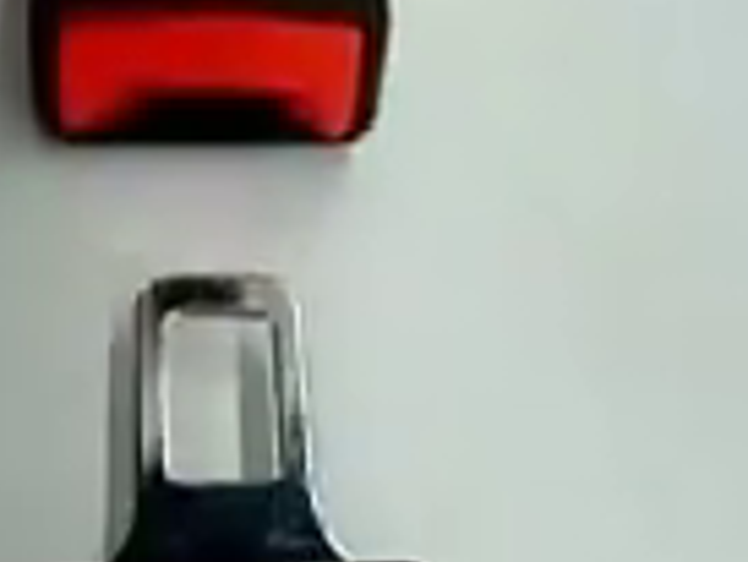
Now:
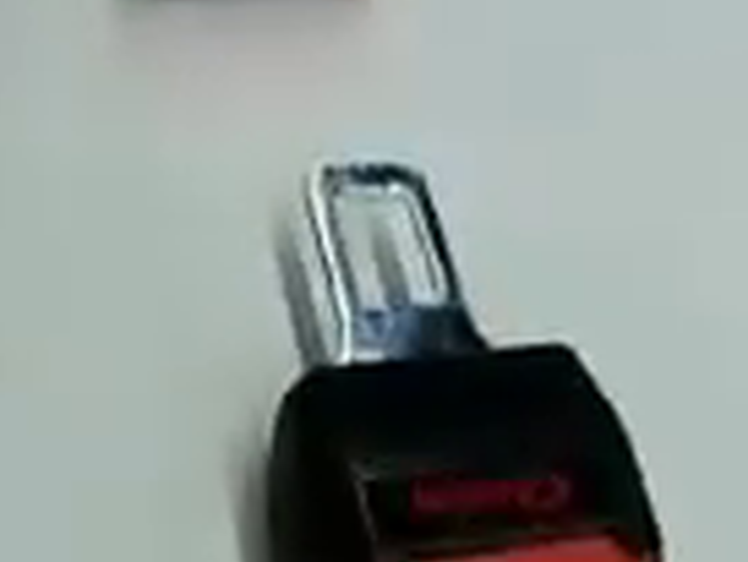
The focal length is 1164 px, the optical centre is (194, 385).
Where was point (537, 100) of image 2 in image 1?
[549, 361]
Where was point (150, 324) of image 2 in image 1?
out of view
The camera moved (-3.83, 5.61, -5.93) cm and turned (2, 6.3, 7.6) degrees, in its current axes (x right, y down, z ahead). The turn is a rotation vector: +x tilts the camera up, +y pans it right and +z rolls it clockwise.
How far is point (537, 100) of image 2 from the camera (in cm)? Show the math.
Match in image 1: (549, 361)
Lens distortion: too large to triangulate
Depth ≈ 23.1 cm
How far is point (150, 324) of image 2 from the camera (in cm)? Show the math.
Match in image 1: out of view, so can't triangulate
Depth ≈ 19.4 cm
